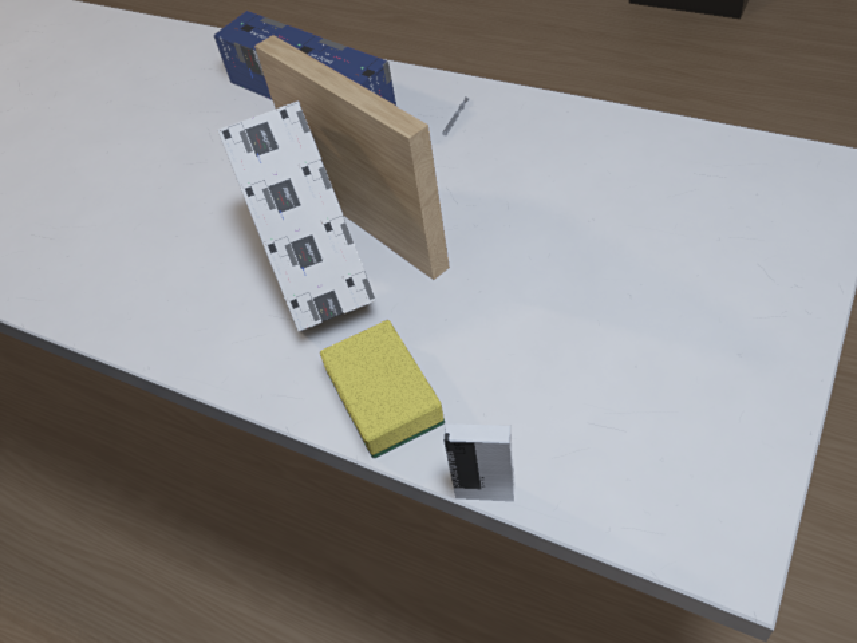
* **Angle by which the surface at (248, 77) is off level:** 90 degrees
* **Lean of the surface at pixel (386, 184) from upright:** 0 degrees
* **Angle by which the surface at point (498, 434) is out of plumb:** 89 degrees
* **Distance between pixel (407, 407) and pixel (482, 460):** 10 centimetres
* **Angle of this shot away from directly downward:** 39 degrees
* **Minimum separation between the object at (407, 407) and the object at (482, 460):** 5 centimetres
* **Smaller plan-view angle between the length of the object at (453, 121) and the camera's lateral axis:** 65 degrees
